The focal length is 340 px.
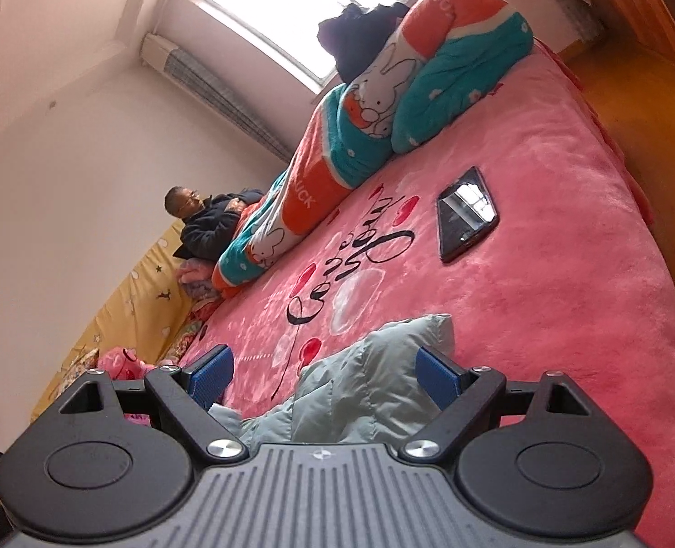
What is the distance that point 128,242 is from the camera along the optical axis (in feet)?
6.258

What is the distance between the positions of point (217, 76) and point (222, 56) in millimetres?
198

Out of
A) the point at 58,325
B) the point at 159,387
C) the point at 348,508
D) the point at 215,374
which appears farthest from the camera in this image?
the point at 58,325

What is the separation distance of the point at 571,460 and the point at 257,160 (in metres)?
2.852

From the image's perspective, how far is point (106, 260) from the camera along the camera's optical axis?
1.796m

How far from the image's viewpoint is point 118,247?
1862mm

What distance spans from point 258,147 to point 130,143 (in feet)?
3.450

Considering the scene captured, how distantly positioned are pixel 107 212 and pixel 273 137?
139.7 cm

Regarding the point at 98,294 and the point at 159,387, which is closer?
the point at 159,387

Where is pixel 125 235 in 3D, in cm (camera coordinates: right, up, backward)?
(-138.6, 26.3, -191.4)

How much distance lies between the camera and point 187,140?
2350 mm

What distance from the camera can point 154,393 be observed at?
0.075 metres

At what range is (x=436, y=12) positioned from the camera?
37.6cm

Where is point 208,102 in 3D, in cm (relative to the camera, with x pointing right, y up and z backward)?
(-105.0, 140.8, -238.1)

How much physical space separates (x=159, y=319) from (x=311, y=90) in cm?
178.2

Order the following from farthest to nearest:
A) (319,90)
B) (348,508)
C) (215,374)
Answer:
(319,90) > (215,374) > (348,508)

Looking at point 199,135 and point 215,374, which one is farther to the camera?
point 199,135

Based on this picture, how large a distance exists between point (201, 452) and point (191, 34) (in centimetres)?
296.7

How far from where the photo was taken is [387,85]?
51.0cm

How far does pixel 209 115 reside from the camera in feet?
8.262

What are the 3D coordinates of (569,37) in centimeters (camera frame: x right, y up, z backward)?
(123.7, 127.6, -115.6)

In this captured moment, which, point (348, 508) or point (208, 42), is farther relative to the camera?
point (208, 42)

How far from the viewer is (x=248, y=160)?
259.6 cm
